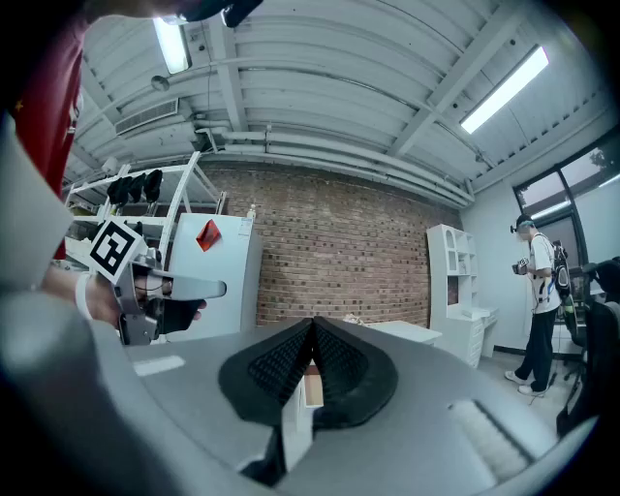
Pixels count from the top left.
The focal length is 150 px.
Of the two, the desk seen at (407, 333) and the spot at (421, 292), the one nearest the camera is the desk seen at (407, 333).
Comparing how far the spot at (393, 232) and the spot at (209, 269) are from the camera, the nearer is the spot at (209, 269).
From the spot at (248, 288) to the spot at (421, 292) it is 1.96 m.
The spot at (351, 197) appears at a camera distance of 1.69 m.
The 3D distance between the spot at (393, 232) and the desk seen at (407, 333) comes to 1.15 m.
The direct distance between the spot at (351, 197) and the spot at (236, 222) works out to 1.35 m.
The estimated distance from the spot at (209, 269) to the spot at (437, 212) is 2.95 m.
